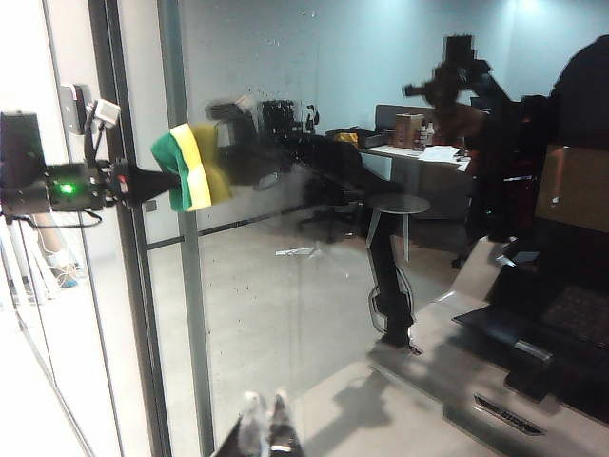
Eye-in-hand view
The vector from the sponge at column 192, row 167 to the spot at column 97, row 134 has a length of 12 cm.
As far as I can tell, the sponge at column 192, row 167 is 59 cm from the camera.
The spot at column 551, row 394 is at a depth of 97 cm.
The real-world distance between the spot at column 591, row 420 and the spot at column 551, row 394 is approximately 9 cm.
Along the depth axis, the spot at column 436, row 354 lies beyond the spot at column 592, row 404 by 16 cm.
